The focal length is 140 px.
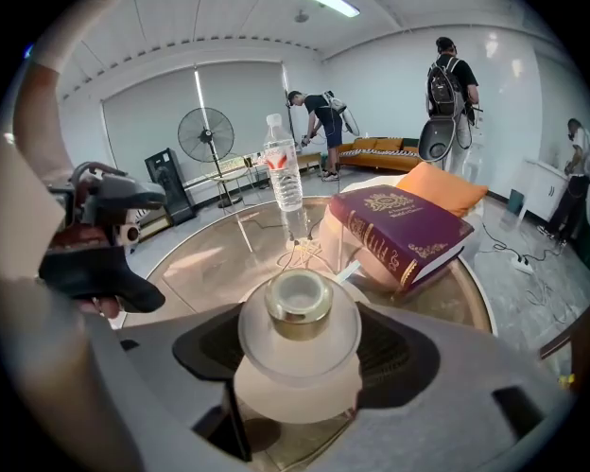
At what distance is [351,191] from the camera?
0.30 metres

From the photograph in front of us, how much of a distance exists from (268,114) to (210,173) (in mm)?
1765

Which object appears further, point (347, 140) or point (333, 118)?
point (347, 140)

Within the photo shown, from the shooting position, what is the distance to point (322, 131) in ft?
9.98

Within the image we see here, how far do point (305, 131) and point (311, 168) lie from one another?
2.925 ft

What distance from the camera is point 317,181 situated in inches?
95.91

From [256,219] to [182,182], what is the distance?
2792 millimetres

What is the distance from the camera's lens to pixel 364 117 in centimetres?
239.6

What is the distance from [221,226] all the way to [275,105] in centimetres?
352.0

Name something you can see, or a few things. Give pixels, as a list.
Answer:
- container [298,323]

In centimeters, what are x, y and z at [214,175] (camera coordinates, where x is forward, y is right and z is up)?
(248.2, -159.0, 118.2)

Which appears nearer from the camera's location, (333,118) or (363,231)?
(363,231)

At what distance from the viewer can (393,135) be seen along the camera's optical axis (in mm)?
2130

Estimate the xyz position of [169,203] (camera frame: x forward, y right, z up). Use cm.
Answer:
(173.4, -188.3, 47.8)

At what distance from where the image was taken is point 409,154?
1.73 meters

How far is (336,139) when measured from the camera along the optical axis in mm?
1945

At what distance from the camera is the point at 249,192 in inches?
101.84

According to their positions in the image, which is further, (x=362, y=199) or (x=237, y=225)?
(x=237, y=225)
